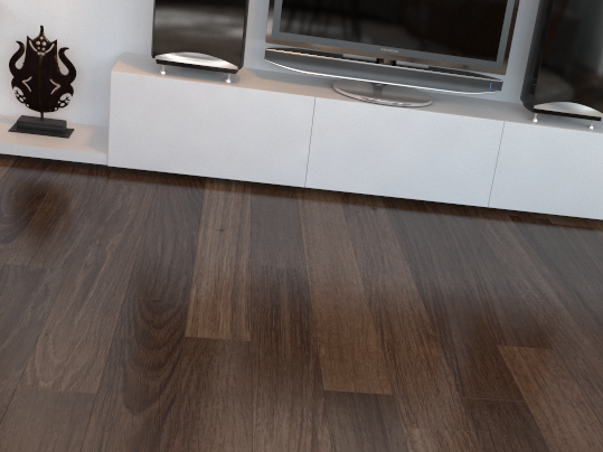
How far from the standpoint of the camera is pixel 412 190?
3.40 meters

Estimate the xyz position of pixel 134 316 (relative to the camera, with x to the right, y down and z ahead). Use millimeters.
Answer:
(-381, 209, 2319)

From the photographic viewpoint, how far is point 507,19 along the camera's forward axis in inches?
133

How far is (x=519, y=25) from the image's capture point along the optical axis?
3.59 m

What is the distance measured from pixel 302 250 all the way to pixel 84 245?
597mm

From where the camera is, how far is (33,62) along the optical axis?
3.39 meters

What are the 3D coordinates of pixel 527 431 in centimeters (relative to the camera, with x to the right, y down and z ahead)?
(47, 42, 199)

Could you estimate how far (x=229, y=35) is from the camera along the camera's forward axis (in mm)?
3239

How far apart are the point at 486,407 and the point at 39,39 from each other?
6.71 ft

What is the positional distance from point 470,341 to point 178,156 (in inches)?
52.6

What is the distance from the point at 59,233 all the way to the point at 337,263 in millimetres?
753

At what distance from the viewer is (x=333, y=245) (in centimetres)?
293

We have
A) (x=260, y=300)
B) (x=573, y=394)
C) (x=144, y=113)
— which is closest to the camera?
(x=573, y=394)

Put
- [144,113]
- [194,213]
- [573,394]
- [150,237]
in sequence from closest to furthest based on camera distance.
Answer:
[573,394], [150,237], [194,213], [144,113]

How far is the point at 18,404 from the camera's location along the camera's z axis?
1.89 meters

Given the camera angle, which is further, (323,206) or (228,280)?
(323,206)

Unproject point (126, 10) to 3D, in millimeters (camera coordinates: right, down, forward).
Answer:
(-582, -721, 3521)

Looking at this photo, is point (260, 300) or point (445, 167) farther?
point (445, 167)

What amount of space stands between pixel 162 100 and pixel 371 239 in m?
0.82

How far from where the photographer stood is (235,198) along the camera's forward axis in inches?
128

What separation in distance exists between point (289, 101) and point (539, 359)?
4.39ft

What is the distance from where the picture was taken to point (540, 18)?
332 cm

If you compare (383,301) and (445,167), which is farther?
(445,167)
